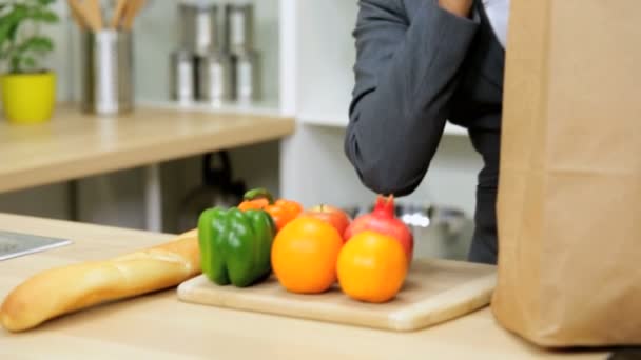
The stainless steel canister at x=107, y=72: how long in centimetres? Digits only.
18
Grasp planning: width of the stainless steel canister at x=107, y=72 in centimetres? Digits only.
11
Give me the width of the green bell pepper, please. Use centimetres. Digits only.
9
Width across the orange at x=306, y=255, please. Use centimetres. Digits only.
8
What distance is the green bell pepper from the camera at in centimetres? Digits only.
179
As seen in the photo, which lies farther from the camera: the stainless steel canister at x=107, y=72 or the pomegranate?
stainless steel canister
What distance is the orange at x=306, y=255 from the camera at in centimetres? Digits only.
176
